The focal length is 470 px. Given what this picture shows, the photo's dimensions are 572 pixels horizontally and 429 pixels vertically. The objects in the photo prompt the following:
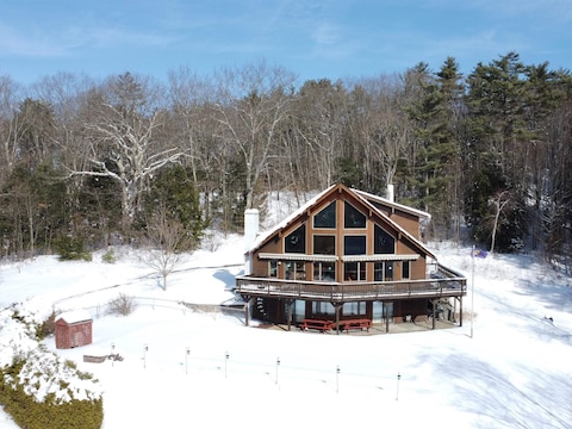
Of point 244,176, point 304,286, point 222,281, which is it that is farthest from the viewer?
point 244,176

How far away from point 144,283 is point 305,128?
2942 centimetres

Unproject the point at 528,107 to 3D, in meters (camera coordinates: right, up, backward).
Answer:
(23.51, 10.35, -44.34)

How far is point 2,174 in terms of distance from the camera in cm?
3775

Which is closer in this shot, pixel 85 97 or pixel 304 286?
pixel 304 286

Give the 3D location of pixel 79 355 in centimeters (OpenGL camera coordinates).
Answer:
(-776, -533, -1844)

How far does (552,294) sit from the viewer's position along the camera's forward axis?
28842mm

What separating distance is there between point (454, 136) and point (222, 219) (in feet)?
80.9

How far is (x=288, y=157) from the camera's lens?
154 feet

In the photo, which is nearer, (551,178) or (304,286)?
(304,286)

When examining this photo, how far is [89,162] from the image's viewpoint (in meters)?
42.9

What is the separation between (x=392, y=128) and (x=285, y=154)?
13.6 metres

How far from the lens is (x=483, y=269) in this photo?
107ft

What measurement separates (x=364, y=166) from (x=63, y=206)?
28.1 meters

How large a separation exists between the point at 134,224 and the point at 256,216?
14.7m

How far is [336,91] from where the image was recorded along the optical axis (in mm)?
55618

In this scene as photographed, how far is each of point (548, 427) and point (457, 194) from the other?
30.4 metres

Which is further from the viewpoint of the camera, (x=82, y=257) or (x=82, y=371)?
(x=82, y=257)

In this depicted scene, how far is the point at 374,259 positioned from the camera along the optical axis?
79.4ft

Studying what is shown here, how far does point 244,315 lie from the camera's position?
25.8m

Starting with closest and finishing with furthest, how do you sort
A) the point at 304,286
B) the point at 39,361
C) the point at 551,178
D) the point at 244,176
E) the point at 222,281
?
the point at 39,361 < the point at 304,286 < the point at 222,281 < the point at 551,178 < the point at 244,176

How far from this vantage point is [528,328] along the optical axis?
23772 millimetres

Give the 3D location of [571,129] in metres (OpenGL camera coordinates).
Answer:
(22.71, 6.79, -36.16)
